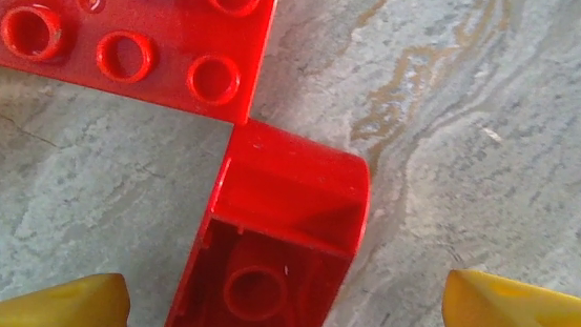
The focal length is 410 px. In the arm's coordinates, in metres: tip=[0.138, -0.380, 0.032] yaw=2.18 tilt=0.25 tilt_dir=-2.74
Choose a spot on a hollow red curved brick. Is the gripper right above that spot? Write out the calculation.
Hollow red curved brick: pixel (273, 270)
Spot straight below the gripper: (284, 295)
Gap right in the picture ~ -0.002 m
Gap up in the picture ~ 0.009 m
Picture right, in the arm's axes = (cos(yaw), sin(yaw)) = (cos(2.18), sin(2.18)) = (-0.572, 0.820)
Picture up, in the arm's axes = (-sin(yaw), cos(yaw)) = (-0.820, -0.572)
Move = gap right * picture right + gap up * picture up = -0.002 * (-0.572, 0.820) + 0.009 * (-0.820, -0.572) = (-0.006, -0.007) m
Goal = tip + move = (0.138, -0.380) + (-0.006, -0.007) = (0.132, -0.387) m
Length of the move = sqrt((-0.006)**2 + (-0.007)**2) = 0.009 m
Lined up (within 0.02 m)? 0.009 < 0.02, so yes
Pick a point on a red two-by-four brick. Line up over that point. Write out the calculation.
Red two-by-four brick: pixel (116, 3)
Spot straight below the gripper: (284, 295)
Gap right in the picture ~ -0.030 m
Gap up in the picture ~ 0.062 m
Picture right, in the arm's axes = (cos(yaw), sin(yaw)) = (cos(2.18), sin(2.18)) = (-0.572, 0.820)
Picture up, in the arm's axes = (-sin(yaw), cos(yaw)) = (-0.820, -0.572)
Move = gap right * picture right + gap up * picture up = -0.030 * (-0.572, 0.820) + 0.062 * (-0.820, -0.572) = (-0.034, -0.060) m
Goal = tip + move = (0.138, -0.380) + (-0.034, -0.060) = (0.104, -0.440) m
Length of the move = sqrt((-0.034)**2 + (-0.060)**2) = 0.069 m
Lined up before the move (within 0.02 m)? 0.069 >= 0.02, so no
